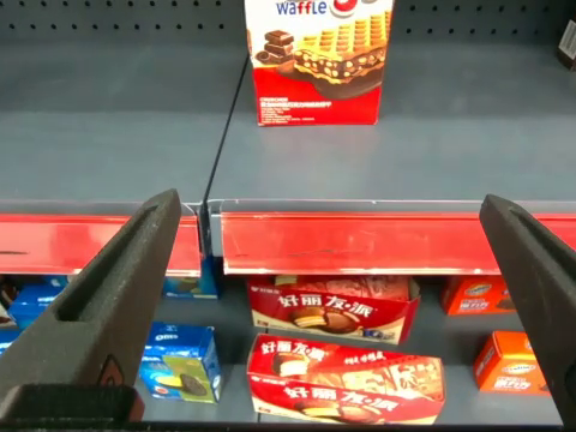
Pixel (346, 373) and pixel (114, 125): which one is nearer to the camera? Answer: pixel (114, 125)
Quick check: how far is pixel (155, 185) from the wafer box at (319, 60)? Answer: about 154 mm
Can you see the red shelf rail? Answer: yes
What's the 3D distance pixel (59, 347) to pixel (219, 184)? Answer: about 214 mm
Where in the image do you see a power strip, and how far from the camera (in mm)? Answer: not in the image
